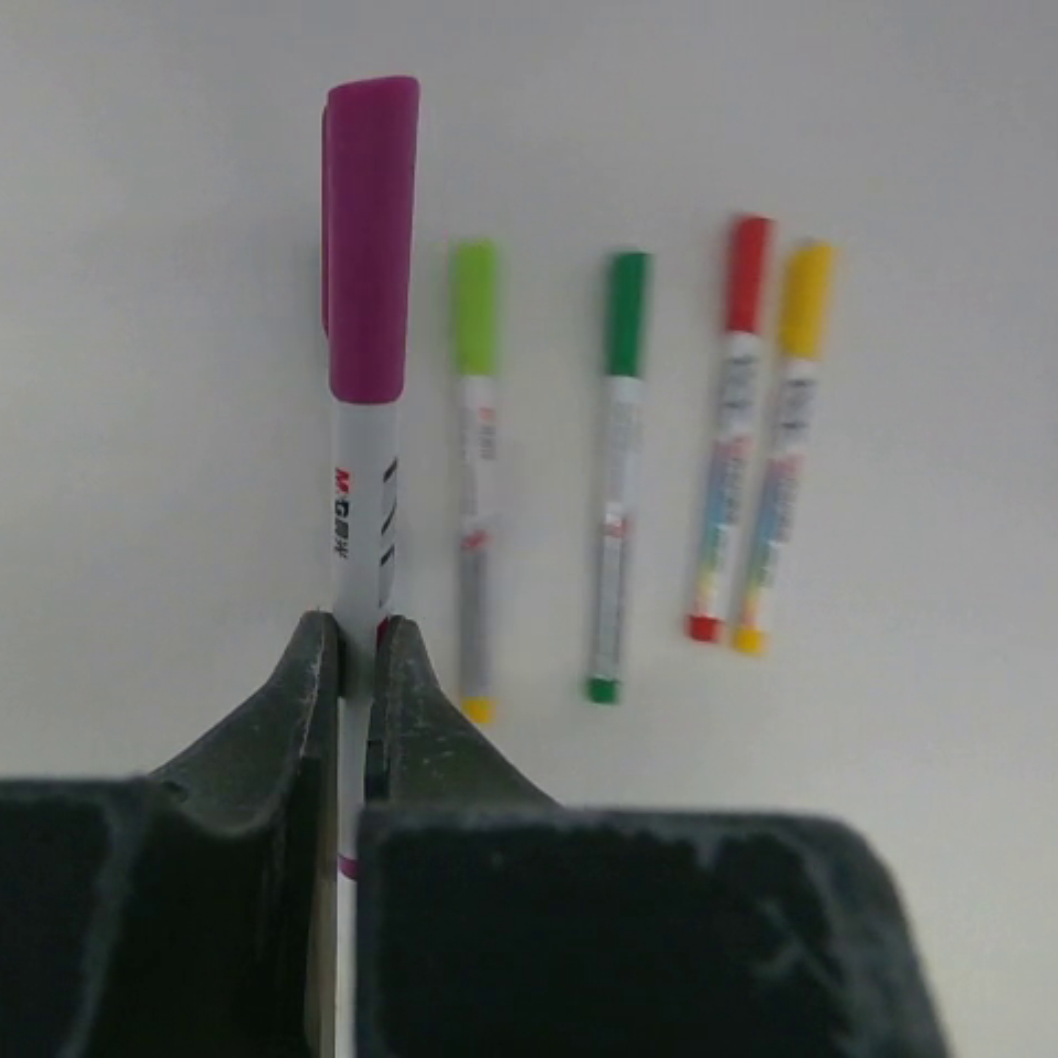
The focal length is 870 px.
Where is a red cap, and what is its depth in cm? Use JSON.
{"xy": [752, 230], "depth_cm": 28.3}
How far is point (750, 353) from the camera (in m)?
0.281
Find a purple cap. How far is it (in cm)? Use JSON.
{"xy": [371, 115], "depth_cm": 10.6}
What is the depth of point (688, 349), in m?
0.280
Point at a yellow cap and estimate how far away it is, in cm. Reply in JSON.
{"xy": [812, 263], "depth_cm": 29.3}
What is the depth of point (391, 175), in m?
0.109
